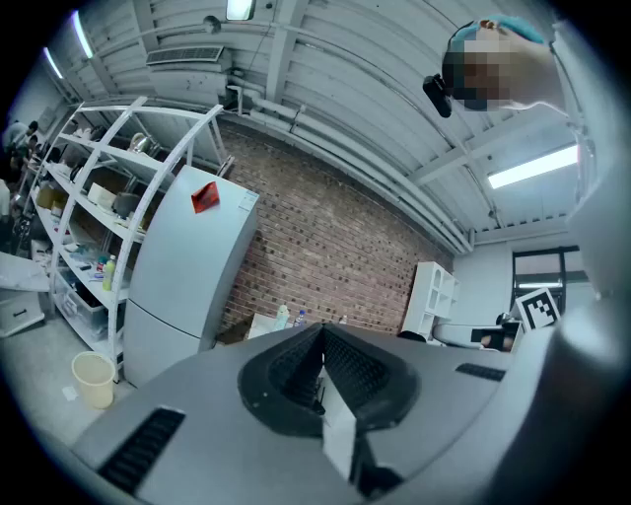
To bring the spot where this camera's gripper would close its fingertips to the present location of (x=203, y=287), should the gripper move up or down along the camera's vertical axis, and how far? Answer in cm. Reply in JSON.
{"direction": "down", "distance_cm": 11.8}

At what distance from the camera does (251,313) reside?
122.4 centimetres

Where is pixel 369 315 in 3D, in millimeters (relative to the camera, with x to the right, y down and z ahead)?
(597, 721, 1608)

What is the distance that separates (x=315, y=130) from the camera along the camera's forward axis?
50.47 inches

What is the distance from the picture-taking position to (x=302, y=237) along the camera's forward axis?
1435 millimetres

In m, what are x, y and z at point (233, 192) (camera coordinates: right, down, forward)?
(-0.451, -0.323, 0.704)

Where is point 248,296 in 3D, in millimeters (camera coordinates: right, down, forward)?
(-611, 386, 1231)

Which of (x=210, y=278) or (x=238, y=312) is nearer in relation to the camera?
(x=210, y=278)

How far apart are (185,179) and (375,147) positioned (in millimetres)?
1909

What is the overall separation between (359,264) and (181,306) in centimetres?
155.5

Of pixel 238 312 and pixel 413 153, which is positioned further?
pixel 413 153

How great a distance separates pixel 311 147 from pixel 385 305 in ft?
6.541

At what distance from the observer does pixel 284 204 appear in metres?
1.404

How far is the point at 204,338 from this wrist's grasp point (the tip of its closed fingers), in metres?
0.972

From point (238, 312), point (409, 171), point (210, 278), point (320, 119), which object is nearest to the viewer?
point (210, 278)

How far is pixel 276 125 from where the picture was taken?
1201 millimetres

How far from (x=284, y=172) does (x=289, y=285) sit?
1.156m

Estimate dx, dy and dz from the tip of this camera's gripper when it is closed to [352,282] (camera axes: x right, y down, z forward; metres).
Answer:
(0.367, 0.266, 1.461)

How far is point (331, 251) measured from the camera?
152.3cm

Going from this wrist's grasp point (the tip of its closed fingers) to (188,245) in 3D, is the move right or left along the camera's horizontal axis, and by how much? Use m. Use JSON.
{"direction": "left", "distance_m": 0.656}

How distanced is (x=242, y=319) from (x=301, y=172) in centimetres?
157.8

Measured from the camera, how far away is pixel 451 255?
2.346 meters

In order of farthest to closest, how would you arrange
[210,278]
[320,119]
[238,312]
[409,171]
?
[409,171], [320,119], [238,312], [210,278]

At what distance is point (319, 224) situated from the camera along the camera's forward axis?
150.5 cm

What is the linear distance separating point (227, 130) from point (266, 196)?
3.276ft

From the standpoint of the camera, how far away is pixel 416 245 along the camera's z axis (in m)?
1.974
